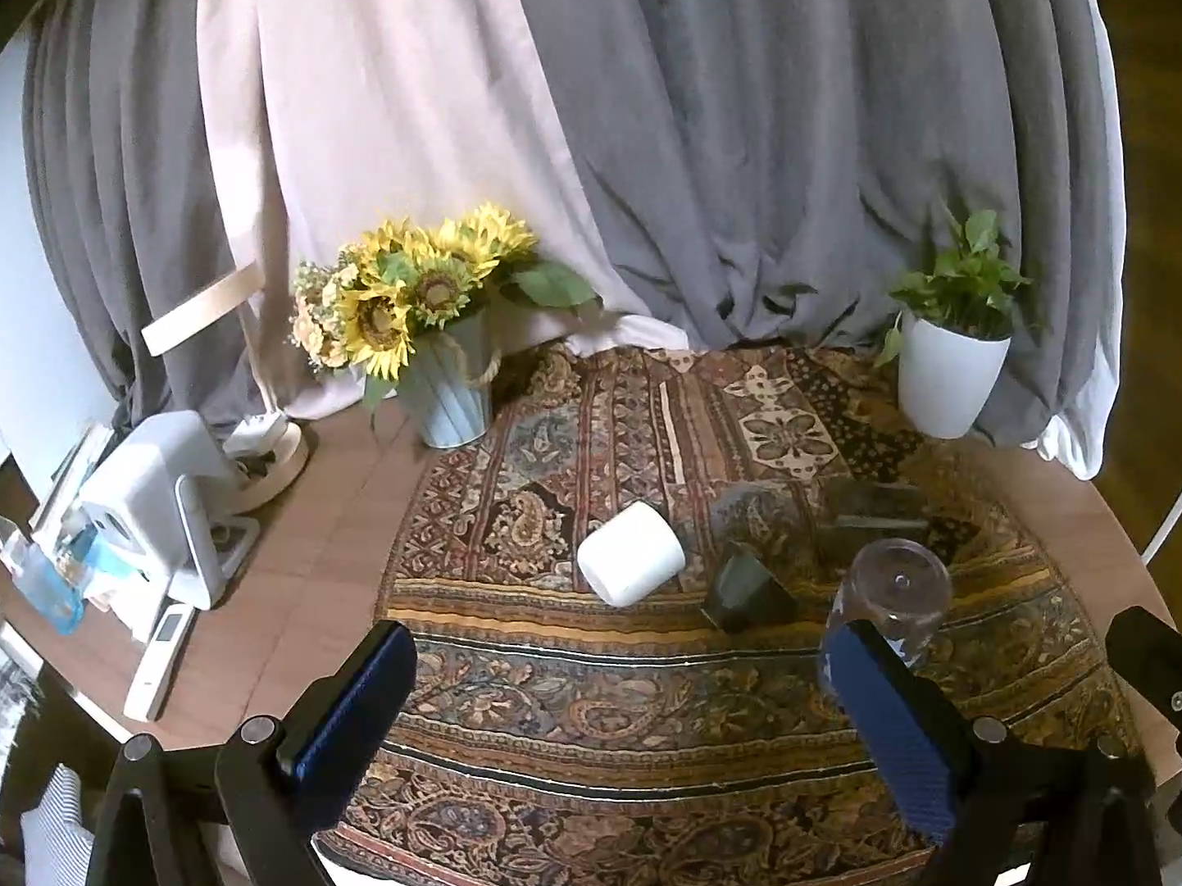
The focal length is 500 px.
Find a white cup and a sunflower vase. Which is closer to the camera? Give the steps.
White cup: pixel (630, 554), depth ≈ 37.3 cm
Sunflower vase: pixel (453, 414), depth ≈ 56.2 cm
Comparison: 37.3 < 56.2
Closer to the camera: white cup
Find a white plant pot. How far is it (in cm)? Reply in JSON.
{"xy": [945, 373], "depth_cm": 47.1}
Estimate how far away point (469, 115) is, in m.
0.44
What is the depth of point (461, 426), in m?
0.58
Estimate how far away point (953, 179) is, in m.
0.40
